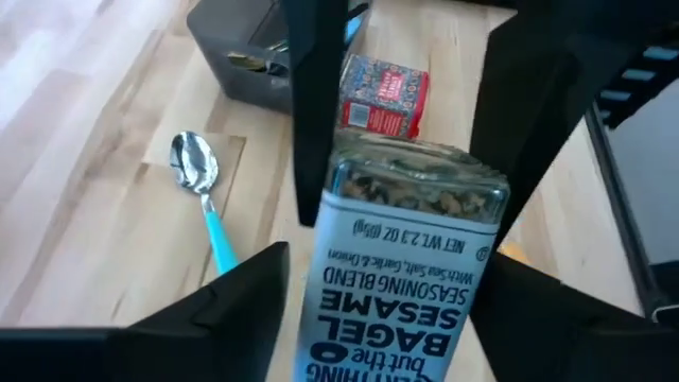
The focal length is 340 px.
[request] In 3D, how far are the fingertips from the seasoning jar at (398, 271) in inches? Leave out the unit.
[reply] 1.3
